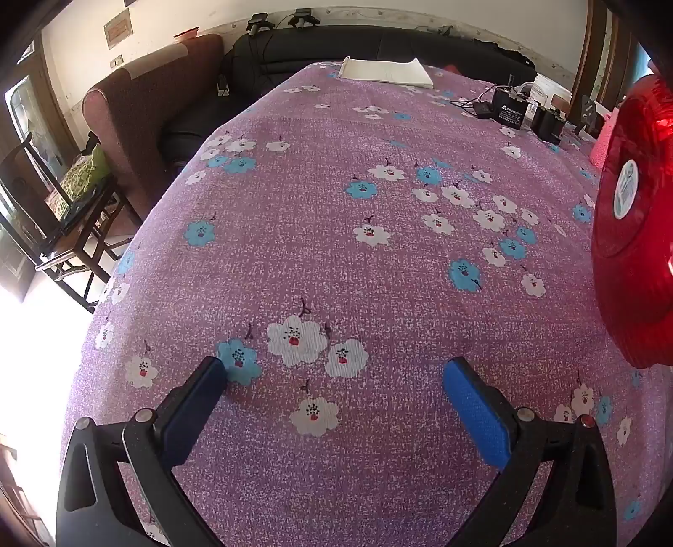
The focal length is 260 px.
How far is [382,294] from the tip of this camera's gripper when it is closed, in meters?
0.038

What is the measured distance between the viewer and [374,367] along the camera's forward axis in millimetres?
111

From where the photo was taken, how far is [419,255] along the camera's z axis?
0.145 metres

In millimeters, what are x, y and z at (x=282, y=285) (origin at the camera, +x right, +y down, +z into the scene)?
(-27, 1, 130)

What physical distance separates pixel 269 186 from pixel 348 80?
33.4 centimetres

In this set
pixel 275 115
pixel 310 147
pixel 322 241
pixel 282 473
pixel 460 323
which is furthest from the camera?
pixel 275 115

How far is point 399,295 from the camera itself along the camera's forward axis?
0.131 m

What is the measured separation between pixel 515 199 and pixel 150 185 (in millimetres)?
1337

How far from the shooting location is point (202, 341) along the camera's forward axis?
112 millimetres

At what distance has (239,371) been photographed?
108 millimetres

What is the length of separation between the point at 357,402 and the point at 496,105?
0.438 metres

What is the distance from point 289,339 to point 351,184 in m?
0.120

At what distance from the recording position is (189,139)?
86.7 centimetres

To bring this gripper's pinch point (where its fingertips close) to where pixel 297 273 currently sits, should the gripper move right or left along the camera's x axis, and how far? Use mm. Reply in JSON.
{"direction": "left", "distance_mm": 20}

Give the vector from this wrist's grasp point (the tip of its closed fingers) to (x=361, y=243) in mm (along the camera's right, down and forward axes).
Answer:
(16, -58, 19)

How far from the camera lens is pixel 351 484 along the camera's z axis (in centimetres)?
8.4

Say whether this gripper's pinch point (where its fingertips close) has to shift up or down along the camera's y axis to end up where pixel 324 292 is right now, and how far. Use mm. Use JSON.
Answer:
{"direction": "up", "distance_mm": 30}

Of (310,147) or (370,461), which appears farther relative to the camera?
(310,147)

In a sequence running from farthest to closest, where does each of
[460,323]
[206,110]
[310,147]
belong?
1. [206,110]
2. [310,147]
3. [460,323]

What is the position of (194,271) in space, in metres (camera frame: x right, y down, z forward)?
(-0.080, -0.007, 0.132)

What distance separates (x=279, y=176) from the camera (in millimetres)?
179

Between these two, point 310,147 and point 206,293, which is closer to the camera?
point 206,293

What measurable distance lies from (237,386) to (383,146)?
219mm

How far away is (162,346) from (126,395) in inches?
1.44

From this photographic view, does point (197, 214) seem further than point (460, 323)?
Yes

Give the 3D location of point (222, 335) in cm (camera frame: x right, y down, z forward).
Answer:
(-5.4, 2.5, 11.5)

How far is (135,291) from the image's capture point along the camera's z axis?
124 millimetres
